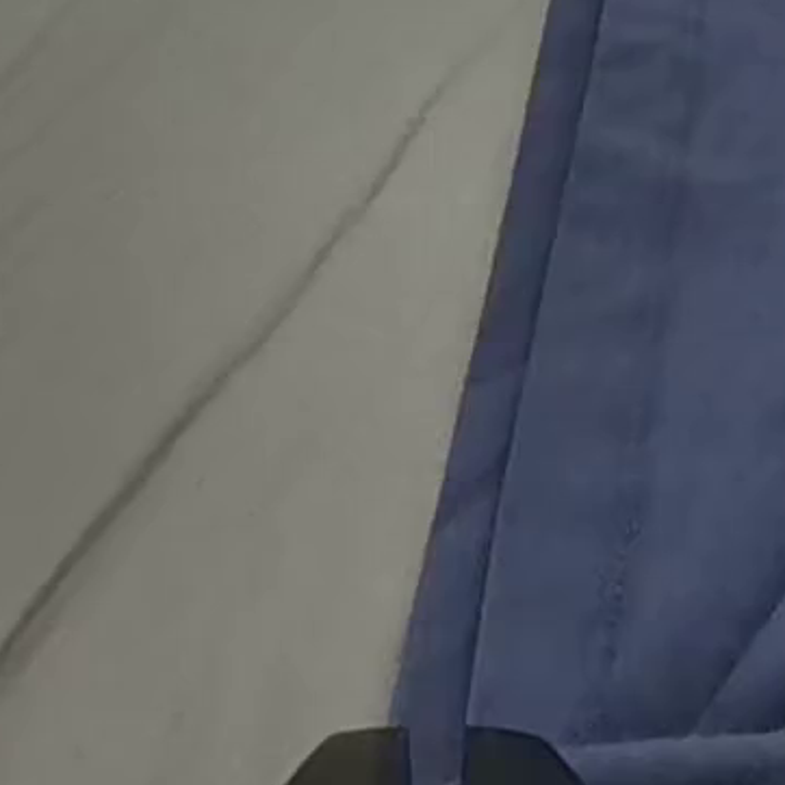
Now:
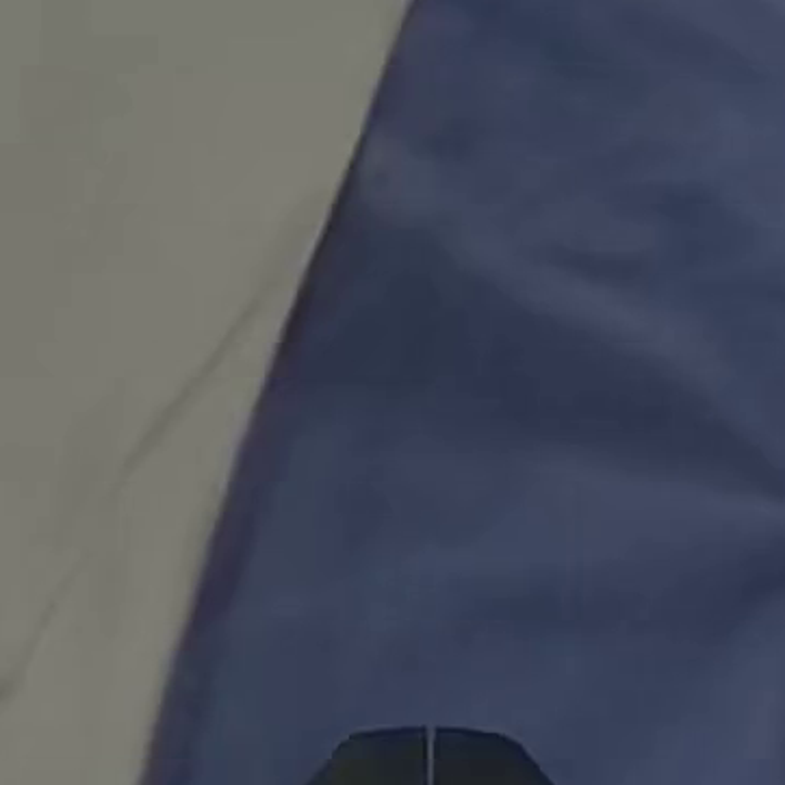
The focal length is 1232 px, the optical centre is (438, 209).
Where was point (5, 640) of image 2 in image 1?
[268, 288]
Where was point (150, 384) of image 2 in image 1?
[419, 51]
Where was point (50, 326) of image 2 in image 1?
out of view
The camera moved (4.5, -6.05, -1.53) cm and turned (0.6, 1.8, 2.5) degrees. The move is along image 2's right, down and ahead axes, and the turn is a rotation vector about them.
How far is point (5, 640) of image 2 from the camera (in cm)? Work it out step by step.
In image 1: (268, 288)
Lens distortion: too large to triangulate
Depth by eye ~ 20.0 cm
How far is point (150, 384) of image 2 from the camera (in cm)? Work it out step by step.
In image 1: (419, 51)
Lens distortion: small
Without the rotation = (419, 51) rotated by (-0.6, -1.8, -2.5) degrees = (374, 66)
Disparity in y = 66 - 384 = -318 px
Pixels from centre = 66 - 209 = -143 px
Depth = (focal length * move down - pixels from centre * move ahead) / disparity = (1232 * (-6.05) - (-143) * (-1.53)) / (-318) = (-7453.6 - 218.79) / (-318) = -7672.39 / (-318) = 24.1 cm
